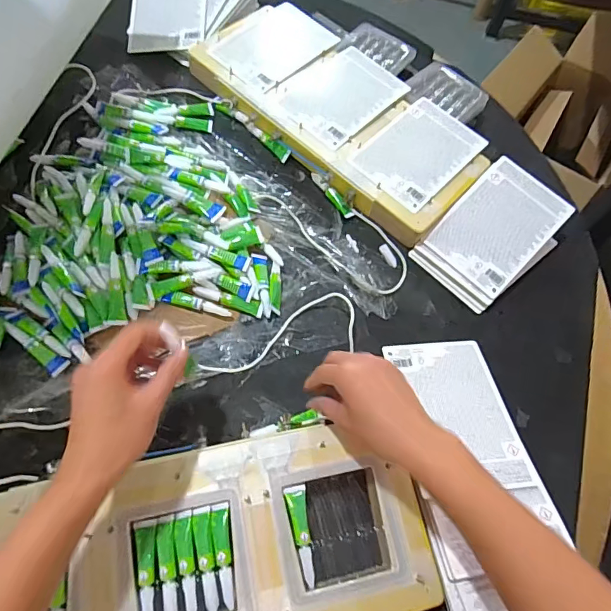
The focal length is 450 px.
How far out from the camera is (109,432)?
1.045 feet

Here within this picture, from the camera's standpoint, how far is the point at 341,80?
2.072 ft

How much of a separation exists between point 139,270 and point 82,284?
60mm

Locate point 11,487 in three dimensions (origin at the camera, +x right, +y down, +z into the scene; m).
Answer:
(-0.261, 0.162, 0.399)

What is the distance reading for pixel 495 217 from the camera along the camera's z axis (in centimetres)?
57.1

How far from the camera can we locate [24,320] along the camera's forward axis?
18.97 inches

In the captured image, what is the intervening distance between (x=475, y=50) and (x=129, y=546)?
7.159 ft

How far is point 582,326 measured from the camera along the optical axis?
0.561 metres

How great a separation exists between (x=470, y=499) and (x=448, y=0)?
8.006 feet

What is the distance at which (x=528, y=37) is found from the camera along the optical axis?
1.324 meters

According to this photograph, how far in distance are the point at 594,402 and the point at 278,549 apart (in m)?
0.392

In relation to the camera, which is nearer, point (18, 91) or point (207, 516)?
point (207, 516)

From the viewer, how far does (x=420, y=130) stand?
0.603 metres

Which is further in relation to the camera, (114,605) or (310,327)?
(310,327)

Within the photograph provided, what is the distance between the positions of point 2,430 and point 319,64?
1.969ft

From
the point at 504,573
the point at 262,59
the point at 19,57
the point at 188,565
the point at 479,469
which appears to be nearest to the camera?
the point at 504,573

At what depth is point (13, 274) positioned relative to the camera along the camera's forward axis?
49.2 cm

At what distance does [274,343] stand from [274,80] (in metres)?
0.377

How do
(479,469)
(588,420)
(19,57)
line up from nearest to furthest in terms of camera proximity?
1. (479,469)
2. (19,57)
3. (588,420)

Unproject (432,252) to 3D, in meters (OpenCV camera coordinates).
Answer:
(0.159, -0.066, 0.563)

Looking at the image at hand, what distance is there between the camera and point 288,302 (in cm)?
53.1

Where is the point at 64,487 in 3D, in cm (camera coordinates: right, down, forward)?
(-16.1, 12.2, 30.1)
